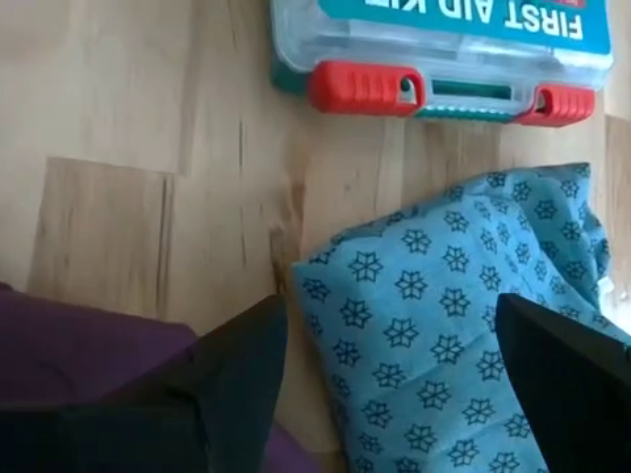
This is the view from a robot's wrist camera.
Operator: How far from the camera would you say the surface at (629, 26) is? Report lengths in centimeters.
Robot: 25.1 centimeters
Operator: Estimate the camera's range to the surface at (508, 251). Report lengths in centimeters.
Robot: 15.9 centimeters
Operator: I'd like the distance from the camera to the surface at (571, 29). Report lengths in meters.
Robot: 0.166 meters
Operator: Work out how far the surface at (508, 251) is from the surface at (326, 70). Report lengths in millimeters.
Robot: 95 millimeters
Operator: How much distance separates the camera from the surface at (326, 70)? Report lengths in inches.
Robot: 5.6 inches
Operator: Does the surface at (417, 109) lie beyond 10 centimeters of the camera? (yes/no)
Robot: yes
